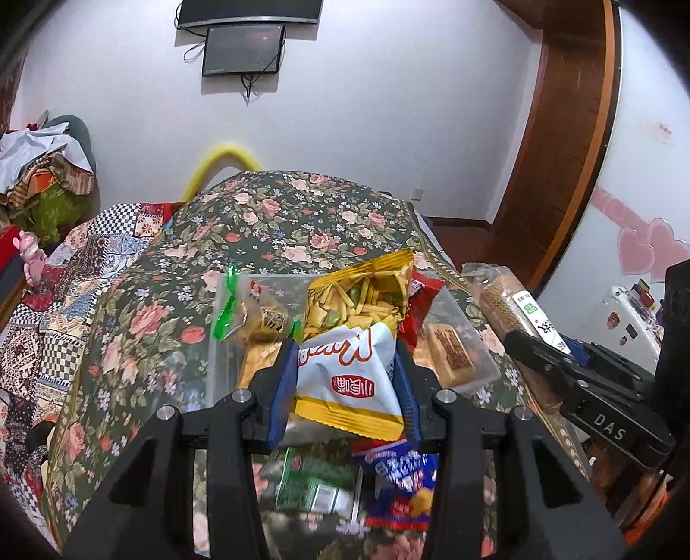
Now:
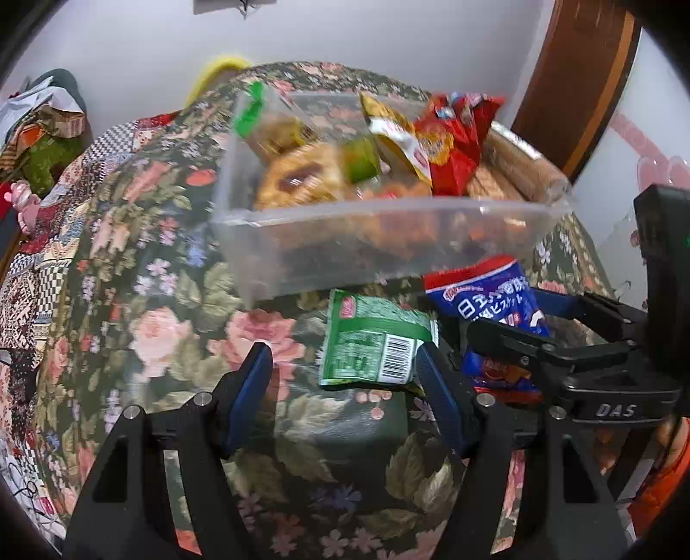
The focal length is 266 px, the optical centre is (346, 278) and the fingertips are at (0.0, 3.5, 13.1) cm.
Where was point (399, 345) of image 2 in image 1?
[326, 492]
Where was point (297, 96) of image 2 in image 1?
[266, 278]
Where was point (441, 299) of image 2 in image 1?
[363, 461]
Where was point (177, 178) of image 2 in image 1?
[174, 330]
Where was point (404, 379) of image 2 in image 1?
[328, 511]
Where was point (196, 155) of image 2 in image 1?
[188, 299]
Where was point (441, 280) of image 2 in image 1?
[365, 445]
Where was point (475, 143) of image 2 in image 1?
[411, 329]
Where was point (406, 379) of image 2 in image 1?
[330, 512]
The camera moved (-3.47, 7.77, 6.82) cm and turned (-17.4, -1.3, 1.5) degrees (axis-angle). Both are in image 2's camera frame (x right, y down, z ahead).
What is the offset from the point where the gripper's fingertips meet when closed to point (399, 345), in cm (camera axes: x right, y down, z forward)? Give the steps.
In image 1: (326, 492)
Lens distortion: too large to triangulate
Depth ≈ 13.0 cm
Right of the camera ≈ 2.7 cm
Down from the camera ≈ 3.4 cm
From the fingertips = (right, down, depth) - fingertips = (2.7, 3.4, 13.0) - (0.0, 3.5, 13.1) = (2.7, -0.1, -0.1) cm
Is that point where the fingertips would close? maybe
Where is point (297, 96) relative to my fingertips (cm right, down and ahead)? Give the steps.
In image 1: (266, 278)
Lens distortion: too large to triangulate
Depth ≈ 17.9 cm
Right of the camera ≈ -4.0 cm
Down from the camera ≈ -15.0 cm
From the fingertips = (right, down, depth) - fingertips = (-4.0, -15.0, 17.9) - (0.0, 3.5, 13.1) = (-4.0, -18.5, 4.8) cm
Is that point where the fingertips would close? no
